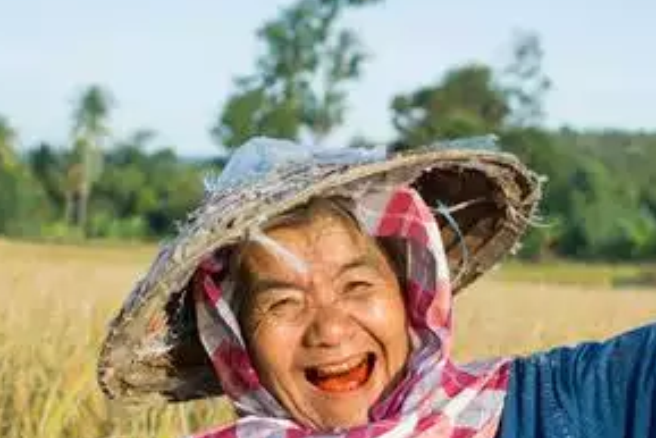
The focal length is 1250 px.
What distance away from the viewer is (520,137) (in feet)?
155

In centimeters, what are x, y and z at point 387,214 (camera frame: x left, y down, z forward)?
(-8, -1, 171)

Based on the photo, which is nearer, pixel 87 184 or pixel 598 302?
pixel 598 302

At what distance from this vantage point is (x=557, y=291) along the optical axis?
16.3 metres

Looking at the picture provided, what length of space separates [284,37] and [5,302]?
43.4 meters

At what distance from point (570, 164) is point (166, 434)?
58417 mm

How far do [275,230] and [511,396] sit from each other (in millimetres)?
383

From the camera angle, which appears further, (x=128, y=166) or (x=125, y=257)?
(x=128, y=166)

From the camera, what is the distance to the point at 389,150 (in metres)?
1.68

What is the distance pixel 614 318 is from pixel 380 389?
6.96 metres

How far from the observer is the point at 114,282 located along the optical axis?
10172mm

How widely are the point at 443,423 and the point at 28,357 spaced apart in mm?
3123

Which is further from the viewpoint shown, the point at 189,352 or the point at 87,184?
the point at 87,184

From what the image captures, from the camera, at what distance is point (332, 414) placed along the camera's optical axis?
1.60 metres

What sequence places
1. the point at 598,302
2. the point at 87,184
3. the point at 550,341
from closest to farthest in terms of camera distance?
the point at 550,341 → the point at 598,302 → the point at 87,184

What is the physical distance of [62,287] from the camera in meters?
7.83

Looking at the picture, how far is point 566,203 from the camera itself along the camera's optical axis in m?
56.0

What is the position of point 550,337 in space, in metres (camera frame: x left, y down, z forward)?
(-1.12, 0.59, 6.24)

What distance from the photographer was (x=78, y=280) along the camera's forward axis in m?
9.90

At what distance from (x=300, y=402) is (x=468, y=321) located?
16.5 feet

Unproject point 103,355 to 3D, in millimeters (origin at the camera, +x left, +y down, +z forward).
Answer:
(333, 202, 1837)

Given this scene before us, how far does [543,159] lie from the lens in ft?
155

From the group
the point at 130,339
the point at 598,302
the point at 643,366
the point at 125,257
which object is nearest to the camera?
the point at 643,366
